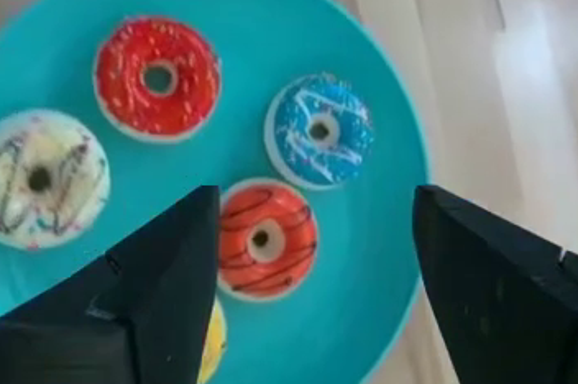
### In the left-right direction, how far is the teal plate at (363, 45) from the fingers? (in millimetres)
Around 27 millimetres right.

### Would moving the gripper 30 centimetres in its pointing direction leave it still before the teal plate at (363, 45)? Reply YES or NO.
NO.

